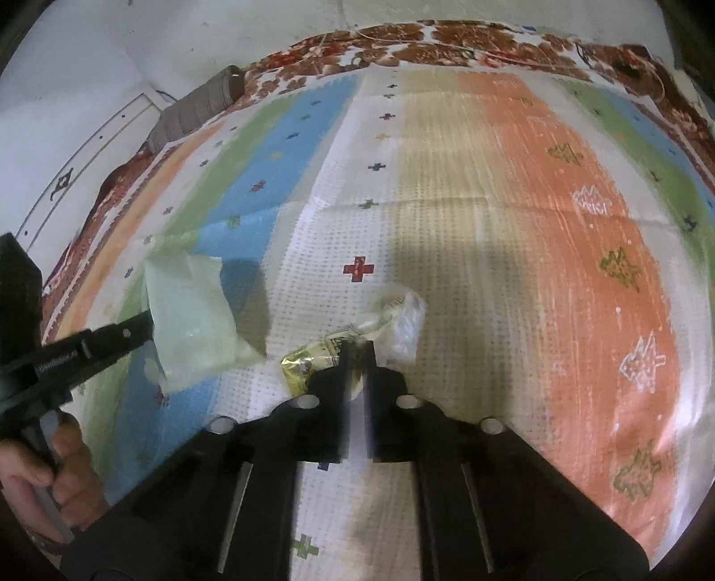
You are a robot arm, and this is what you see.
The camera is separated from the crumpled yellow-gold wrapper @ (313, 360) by 12.4 cm.
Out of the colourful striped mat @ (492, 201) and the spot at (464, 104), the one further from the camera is the spot at (464, 104).
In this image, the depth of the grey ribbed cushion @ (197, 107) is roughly 65.1 cm.
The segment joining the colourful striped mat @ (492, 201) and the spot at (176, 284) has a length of 21.2 cm.
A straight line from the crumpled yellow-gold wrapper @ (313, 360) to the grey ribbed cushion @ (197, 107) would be 94.4 cm long.
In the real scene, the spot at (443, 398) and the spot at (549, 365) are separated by 6.1 cm, point to point.
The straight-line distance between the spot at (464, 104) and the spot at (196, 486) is 40.3 cm.
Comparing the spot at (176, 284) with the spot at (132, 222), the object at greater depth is the spot at (132, 222).
